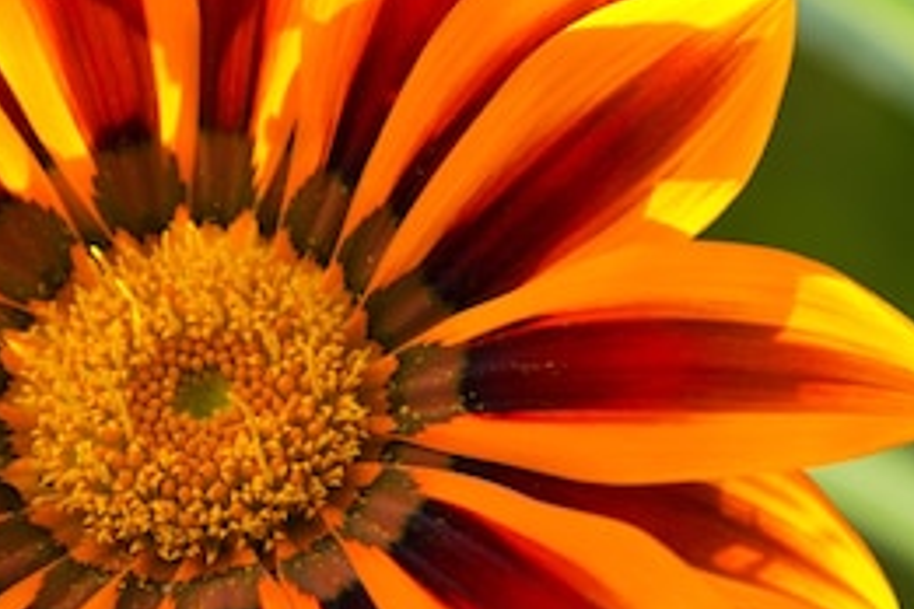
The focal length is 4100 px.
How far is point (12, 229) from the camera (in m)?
0.222
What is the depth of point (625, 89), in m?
0.199
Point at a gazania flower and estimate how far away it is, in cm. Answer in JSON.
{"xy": [194, 411], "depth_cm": 22.1}
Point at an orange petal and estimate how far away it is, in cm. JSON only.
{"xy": [681, 369], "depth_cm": 19.4}
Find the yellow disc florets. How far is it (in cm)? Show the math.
Position in the image: (190, 397)
Edge pixels: (15, 474), (358, 316)
Apparent size = sqrt((358 - 15)^2 + (474 - 316)^2) = 378 px
Physical size: about 2.0 cm
Distance from the camera = focal length * physical size / apparent size = 4100 * 2.0 / 378 = 21.7 cm
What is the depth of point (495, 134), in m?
0.202
